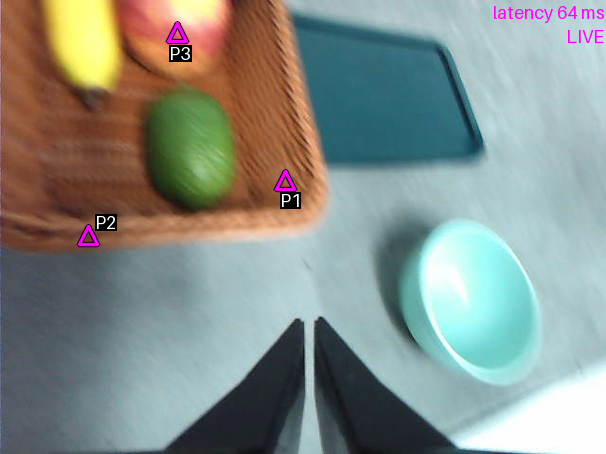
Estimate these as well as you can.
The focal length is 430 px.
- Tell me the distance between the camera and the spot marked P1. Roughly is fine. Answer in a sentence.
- It's about 30 cm away.
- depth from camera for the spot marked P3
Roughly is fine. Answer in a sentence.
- Its depth is about 27 cm.
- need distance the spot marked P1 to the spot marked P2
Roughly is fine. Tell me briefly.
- Close to 13 cm.
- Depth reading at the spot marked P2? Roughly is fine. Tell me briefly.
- About 22 cm from the camera.
